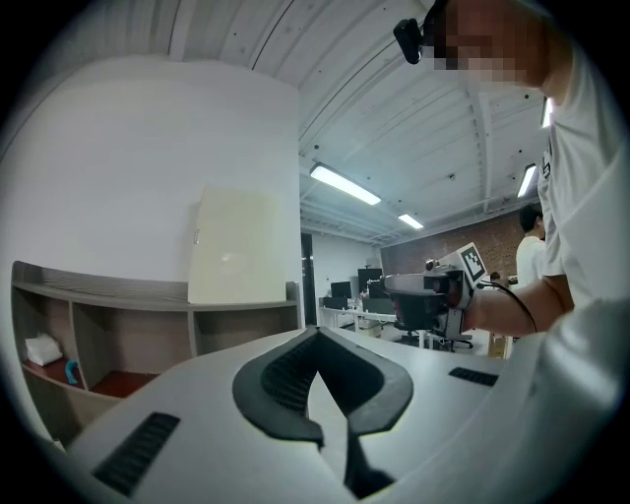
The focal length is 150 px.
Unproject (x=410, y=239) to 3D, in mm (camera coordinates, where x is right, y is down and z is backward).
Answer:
(3308, -423, -4676)

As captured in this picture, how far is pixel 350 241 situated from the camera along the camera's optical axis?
487.1 centimetres

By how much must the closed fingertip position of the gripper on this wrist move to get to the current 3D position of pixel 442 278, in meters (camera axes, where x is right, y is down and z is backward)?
(0.184, -0.013, -0.075)

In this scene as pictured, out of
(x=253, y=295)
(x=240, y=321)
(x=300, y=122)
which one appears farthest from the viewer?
(x=300, y=122)

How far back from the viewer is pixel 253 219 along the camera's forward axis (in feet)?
1.272

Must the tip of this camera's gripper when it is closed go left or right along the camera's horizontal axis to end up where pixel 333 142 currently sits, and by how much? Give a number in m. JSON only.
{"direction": "right", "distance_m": 0.196}

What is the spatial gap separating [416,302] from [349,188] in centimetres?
182.8

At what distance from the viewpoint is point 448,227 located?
373.2 cm

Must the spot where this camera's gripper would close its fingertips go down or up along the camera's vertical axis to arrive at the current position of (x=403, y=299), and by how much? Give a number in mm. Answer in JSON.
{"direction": "down", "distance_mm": 26}

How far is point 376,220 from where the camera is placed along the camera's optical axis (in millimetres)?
3793

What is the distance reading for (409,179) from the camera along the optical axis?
2.194 metres

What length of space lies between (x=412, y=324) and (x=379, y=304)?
2.334 meters

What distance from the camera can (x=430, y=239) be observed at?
4.158 metres

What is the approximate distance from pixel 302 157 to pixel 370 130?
90.4 cm

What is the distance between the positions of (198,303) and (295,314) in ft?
0.803

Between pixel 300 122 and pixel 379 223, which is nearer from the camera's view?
pixel 300 122

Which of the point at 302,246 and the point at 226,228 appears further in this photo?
the point at 302,246

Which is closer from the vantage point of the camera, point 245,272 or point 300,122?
point 245,272

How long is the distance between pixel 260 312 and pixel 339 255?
413.7 cm

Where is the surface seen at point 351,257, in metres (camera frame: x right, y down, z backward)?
(1.157, 0.185, -4.741)

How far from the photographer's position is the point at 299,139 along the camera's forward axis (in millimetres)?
1488

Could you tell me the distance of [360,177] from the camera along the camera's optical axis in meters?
2.207

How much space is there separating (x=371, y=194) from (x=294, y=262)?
1821 mm

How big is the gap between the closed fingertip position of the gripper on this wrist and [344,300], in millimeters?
3012

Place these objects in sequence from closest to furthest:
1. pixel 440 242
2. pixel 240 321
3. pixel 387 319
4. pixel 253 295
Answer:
pixel 253 295 < pixel 240 321 < pixel 387 319 < pixel 440 242

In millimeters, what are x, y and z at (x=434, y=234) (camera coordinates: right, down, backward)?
(3846, -554, -4074)

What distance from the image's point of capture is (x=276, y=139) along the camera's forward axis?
0.644 meters
